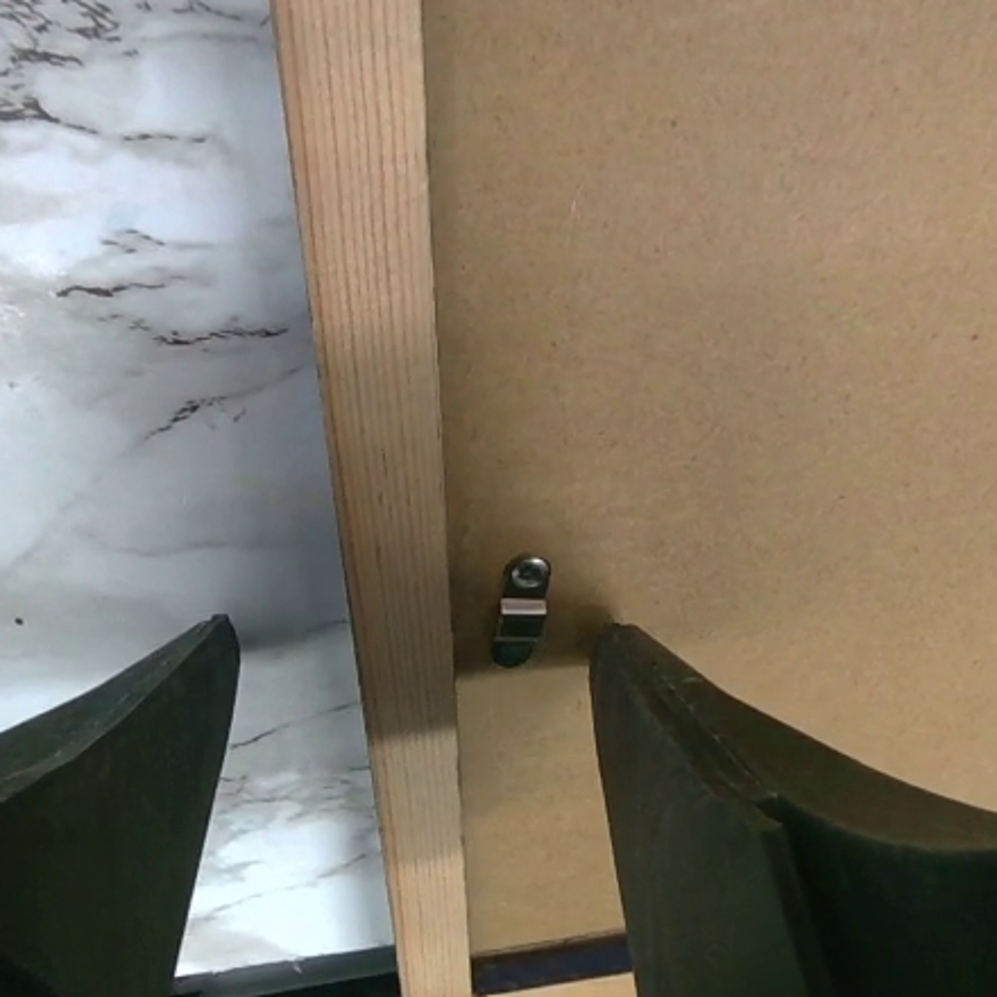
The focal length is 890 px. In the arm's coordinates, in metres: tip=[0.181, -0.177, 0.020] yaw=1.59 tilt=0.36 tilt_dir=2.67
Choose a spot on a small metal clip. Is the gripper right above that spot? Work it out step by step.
Small metal clip: at (529, 574)
Going straight down, the gripper lands at: (418, 646)
Offset right in the picture ≈ 0.018 m
Offset up in the picture ≈ 0.014 m
Picture right, in the arm's axes = (cos(yaw), sin(yaw)) = (cos(1.59), sin(1.59)) = (-0.019, 1.000)
Picture up, in the arm's axes = (-sin(yaw), cos(yaw)) = (-1.000, -0.019)
Move = offset right × picture right + offset up × picture up = 0.018 × (-0.019, 1.000) + 0.014 × (-1.000, -0.019) = (-0.014, 0.018) m
New position = tip + move = (0.181, -0.177) + (-0.014, 0.018) = (0.167, -0.159) m
Distance to move = √((-0.014)² + 0.018²) = 0.023 m
Lined up (within 0.02 m)? 0.023 ≥ 0.02, so no
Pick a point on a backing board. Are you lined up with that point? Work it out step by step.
Backing board: at (805, 261)
Going straight down, the gripper lands at: (418, 646)
Offset right in the picture ≈ 0.055 m
Offset up in the picture ≈ 0.062 m
Picture right, in the arm's axes = (cos(yaw), sin(yaw)) = (cos(1.59), sin(1.59)) = (-0.019, 1.000)
Picture up, in the arm's axes = (-sin(yaw), cos(yaw)) = (-1.000, -0.019)
Move = offset right × picture right + offset up × picture up = 0.055 × (-0.019, 1.000) + 0.062 × (-1.000, -0.019) = (-0.063, 0.054) m
New position = tip + move = (0.181, -0.177) + (-0.063, 0.054) = (0.118, -0.123) m
Distance to move = √((-0.063)² + 0.054²) = 0.083 m
Lined up (within 0.02 m)? 0.083 ≥ 0.02, so no
